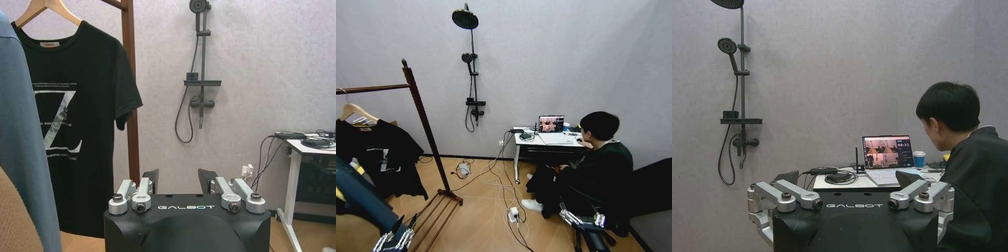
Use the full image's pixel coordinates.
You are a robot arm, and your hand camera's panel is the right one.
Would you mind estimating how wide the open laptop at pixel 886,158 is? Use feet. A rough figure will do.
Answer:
1 ft
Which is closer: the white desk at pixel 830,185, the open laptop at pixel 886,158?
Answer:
the white desk
